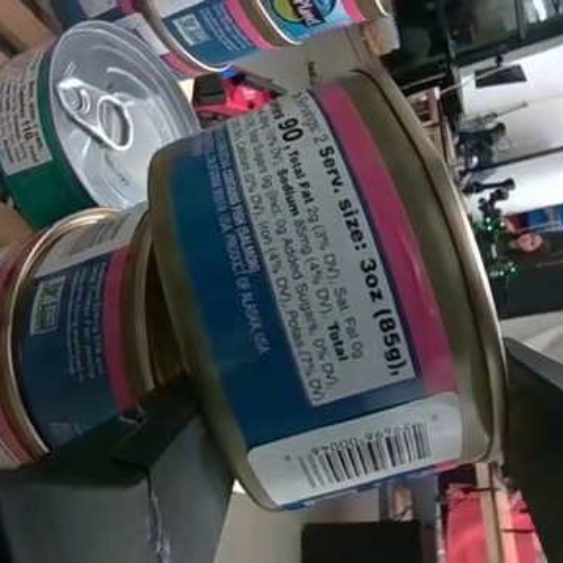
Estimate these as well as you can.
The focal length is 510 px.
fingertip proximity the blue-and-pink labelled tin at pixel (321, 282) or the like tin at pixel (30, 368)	the blue-and-pink labelled tin
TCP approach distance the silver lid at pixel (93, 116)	8.9 centimeters
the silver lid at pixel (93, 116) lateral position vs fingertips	left 9.4 centimeters
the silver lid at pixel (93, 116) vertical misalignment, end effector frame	up 4.6 centimeters
